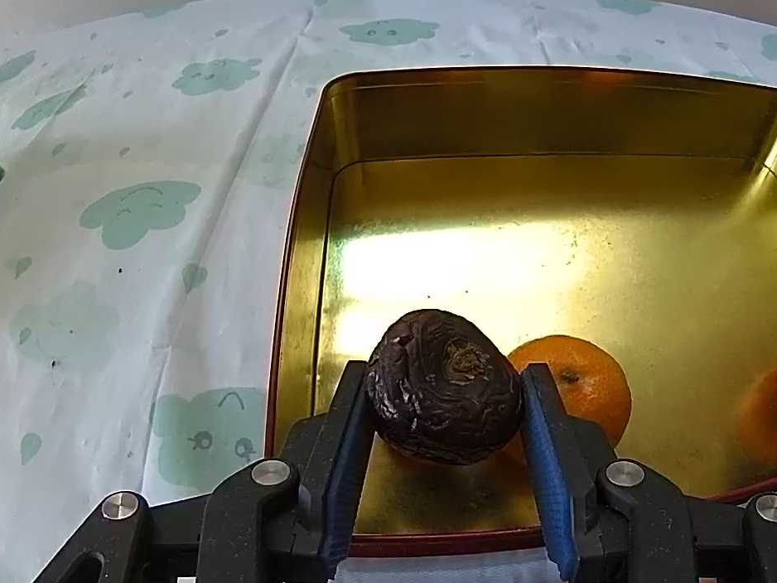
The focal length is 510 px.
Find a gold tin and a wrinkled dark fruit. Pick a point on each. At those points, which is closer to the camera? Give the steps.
Gold tin: pixel (567, 114), depth ~ 22.7 cm
Wrinkled dark fruit: pixel (442, 387), depth ~ 10.1 cm
Comparison: 10.1 < 22.7
Answer: wrinkled dark fruit
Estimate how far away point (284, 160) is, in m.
0.24
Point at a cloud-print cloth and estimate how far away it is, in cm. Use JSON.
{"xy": [110, 213], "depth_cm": 21.6}
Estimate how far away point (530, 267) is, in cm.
19.9
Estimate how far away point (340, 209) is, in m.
0.22
